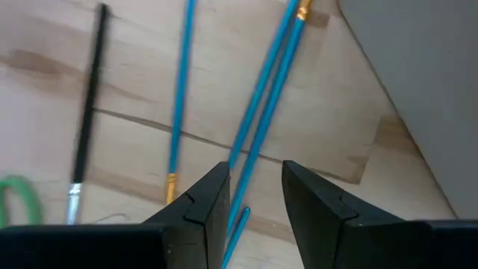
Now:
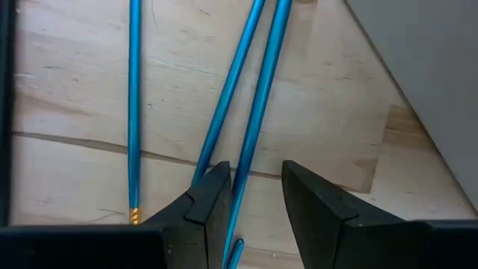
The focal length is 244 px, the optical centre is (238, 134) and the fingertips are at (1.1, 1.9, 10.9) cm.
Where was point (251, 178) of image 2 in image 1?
[260, 161]
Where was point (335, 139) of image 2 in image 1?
[333, 137]
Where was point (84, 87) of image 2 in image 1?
[146, 80]
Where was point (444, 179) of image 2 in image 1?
[425, 179]
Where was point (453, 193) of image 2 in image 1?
[432, 191]
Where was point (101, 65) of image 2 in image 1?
[160, 65]
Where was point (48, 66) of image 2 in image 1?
[123, 63]
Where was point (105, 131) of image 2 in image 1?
[157, 114]
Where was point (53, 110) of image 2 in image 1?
[123, 96]
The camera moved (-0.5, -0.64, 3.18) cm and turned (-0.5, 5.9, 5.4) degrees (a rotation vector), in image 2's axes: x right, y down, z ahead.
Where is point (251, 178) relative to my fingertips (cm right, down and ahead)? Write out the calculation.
In image 1: (260, 161)
Lens distortion: small
Without the rotation = (260, 161) rotated by (0.5, -5.9, -5.4) degrees = (237, 158)
Disparity in y = 158 - 178 = -20 px
Pixels from centre = 158 - 134 = 24 px
Depth = (focal length * move down - pixels from centre * move ahead) / disparity = (244 * (-0.64) - 24 * 3.18) / (-20) = (-156.16 - 76.32) / (-20) = -232.48 / (-20) = 11.6 cm
Right of the camera = (x - centre x) * depth / focal length = (251 - 238) * 11.6 / 244 = 0.6 cm
Down from the camera = (y - centre y) * depth / focal length = (178 - 134) * 11.6 / 244 = 2.1 cm
Offset = (right, down, depth) - fingertips = (0.6, 2.1, 11.6) - (1.1, 1.9, 10.9) = (-0.5, 0.2, 0.7) cm
Between the fingers? maybe
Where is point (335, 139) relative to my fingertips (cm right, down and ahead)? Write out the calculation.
In image 1: (333, 137)
Lens distortion: small
Without the rotation = (333, 137) rotated by (0.5, -5.9, -5.4) degrees = (305, 127)
Disparity in x = 305 - 335 = -30 px
Pixels from centre = 305 - 238 = 67 px
Depth = (focal length * move right - pixels from centre * move ahead) / disparity = (244 * (-0.5) - 67 * 3.18) / (-30) = (-122 - 213.06) / (-30) = -335.06 / (-30) = 11.2 cm
Right of the camera = (x - centre x) * depth / focal length = (335 - 238) * 11.2 / 244 = 4.5 cm
Down from the camera = (y - centre y) * depth / focal length = (139 - 134) * 11.2 / 244 = 0.2 cm
Offset = (right, down, depth) - fingertips = (4.5, 0.2, 11.2) - (1.1, 1.9, 10.9) = (3.4, -1.7, 0.3) cm
Between the fingers? maybe
